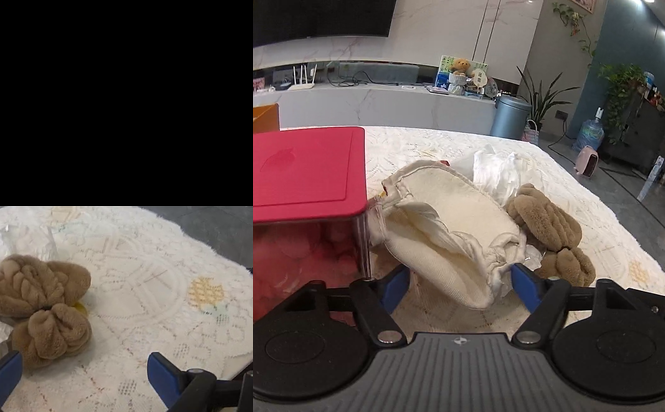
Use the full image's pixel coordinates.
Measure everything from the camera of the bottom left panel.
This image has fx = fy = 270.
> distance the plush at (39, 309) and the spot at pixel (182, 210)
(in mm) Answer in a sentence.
Going straight from the plush at (39, 309) to the spot at pixel (182, 210) covers 1247 mm.
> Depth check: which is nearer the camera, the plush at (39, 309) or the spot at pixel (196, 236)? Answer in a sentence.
In the comparison between the plush at (39, 309) and the spot at pixel (196, 236), the closer to the camera is the plush at (39, 309).
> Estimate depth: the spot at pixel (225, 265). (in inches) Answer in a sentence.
The camera sees the spot at pixel (225, 265) at a depth of 14.1 in.
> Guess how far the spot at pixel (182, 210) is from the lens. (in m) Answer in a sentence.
From the lens, the spot at pixel (182, 210) is about 1.316 m away.
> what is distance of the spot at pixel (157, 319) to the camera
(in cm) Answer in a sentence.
The estimated depth of the spot at pixel (157, 319) from the camera is 29.3 cm.
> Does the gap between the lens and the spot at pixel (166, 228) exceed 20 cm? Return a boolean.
true
